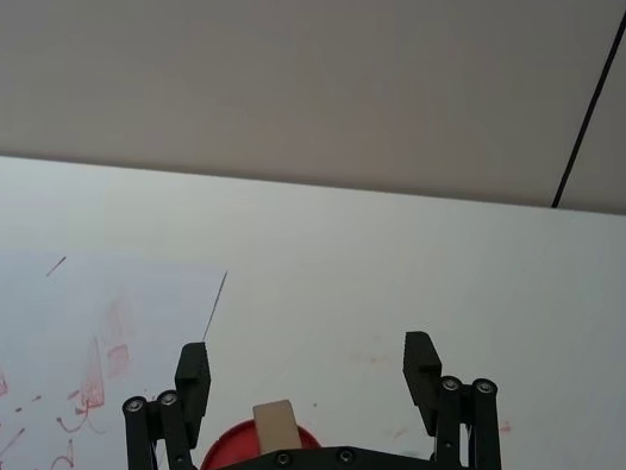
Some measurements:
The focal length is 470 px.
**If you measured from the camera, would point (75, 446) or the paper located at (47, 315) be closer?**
Point (75, 446) is in front.

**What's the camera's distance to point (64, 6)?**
35.6 centimeters, roughly.

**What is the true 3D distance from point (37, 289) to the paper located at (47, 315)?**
2.8 centimeters or so.

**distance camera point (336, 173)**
Close to 42.7 centimeters.

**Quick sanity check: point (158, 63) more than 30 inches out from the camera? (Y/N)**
N

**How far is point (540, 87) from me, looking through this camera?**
Close to 35.6 centimeters.

